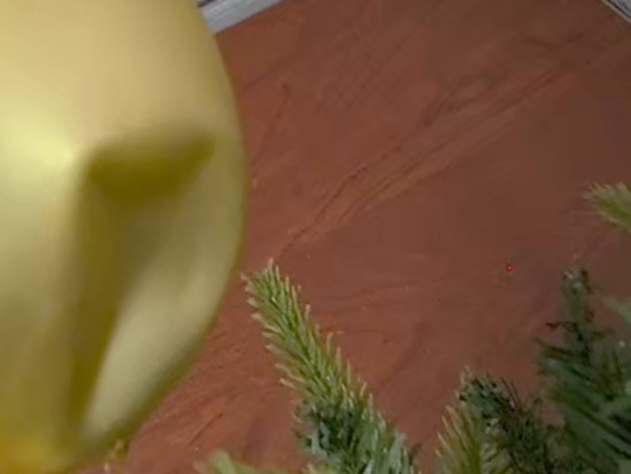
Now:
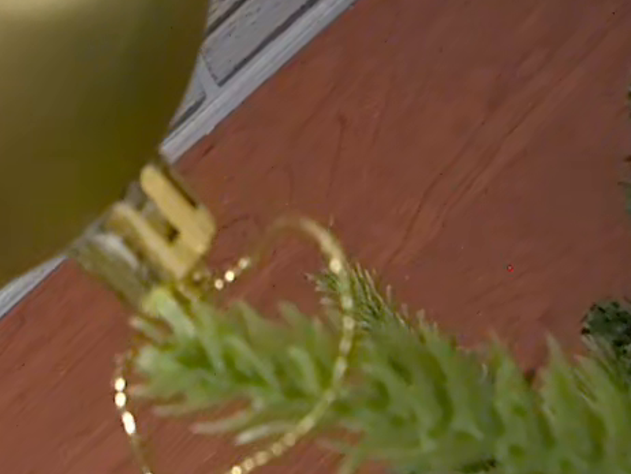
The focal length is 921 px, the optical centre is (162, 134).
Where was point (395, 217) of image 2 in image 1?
[315, 195]
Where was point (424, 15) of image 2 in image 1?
[389, 9]
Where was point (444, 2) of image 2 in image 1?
[411, 2]
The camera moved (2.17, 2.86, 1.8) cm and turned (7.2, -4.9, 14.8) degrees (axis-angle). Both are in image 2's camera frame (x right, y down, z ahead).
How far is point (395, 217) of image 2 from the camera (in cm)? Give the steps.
In image 1: (315, 195)
Lens distortion: small
Corrected for the turn = (315, 195) rotated by (-7.2, 4.9, -14.8) degrees = (425, 261)
Shift in y = 261 - 217 = 44 px
Pixels from centre = 261 - 134 = 127 px
Depth = (focal length × move down - pixels from centre × move ahead) / shift = (921 × 2.86 - 127 × 1.8) / 44 = (2634.06 - 228.6) / 44 = 2405.46 / 44 = 54.7 cm
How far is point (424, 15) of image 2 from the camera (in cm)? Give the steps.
In image 1: (389, 9)
Lens distortion: small, but non-square pixels can throw off triangulation
Depth ≈ 63.1 cm
